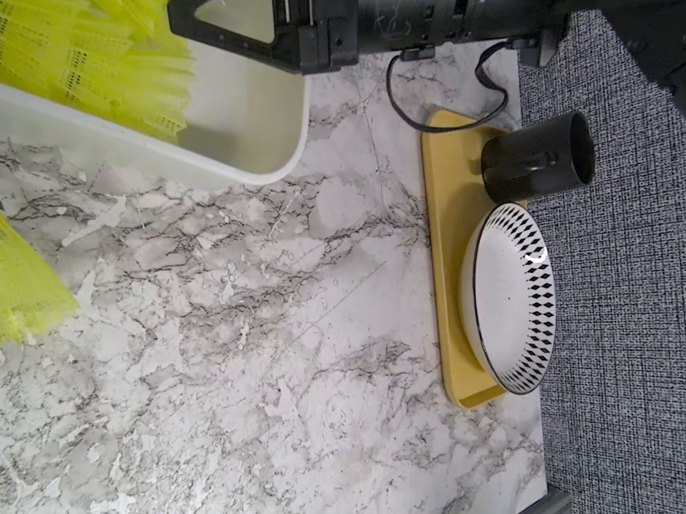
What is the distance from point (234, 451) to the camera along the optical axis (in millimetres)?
303

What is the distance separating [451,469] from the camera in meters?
0.498

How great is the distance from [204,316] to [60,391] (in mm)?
102

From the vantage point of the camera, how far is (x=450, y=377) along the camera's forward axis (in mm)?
499

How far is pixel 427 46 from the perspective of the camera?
25.9 centimetres

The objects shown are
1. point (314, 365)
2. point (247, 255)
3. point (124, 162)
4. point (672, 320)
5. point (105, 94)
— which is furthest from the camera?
point (672, 320)

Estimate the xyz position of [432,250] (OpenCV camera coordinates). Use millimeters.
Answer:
(90, -4, 512)

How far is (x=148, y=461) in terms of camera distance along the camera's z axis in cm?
25.5

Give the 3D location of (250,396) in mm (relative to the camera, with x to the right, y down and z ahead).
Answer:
(-68, 96, 319)

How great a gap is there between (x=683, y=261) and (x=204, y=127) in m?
0.633

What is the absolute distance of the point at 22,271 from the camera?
188mm

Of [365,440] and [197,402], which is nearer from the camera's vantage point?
[197,402]

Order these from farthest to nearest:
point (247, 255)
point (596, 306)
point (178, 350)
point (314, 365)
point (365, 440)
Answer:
point (596, 306)
point (365, 440)
point (314, 365)
point (247, 255)
point (178, 350)

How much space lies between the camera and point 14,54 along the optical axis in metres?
0.203

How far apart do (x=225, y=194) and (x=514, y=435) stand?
0.488 m

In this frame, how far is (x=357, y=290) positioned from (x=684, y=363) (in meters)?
0.484

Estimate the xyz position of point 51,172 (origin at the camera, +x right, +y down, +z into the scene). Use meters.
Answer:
(-0.164, -0.045, 0.235)

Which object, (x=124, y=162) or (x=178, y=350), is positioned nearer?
(x=124, y=162)

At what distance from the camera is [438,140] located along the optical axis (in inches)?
21.27

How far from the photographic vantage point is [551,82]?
0.780 metres

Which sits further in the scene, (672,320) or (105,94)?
(672,320)

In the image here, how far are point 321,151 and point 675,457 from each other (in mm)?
600

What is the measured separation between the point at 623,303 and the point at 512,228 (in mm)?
228
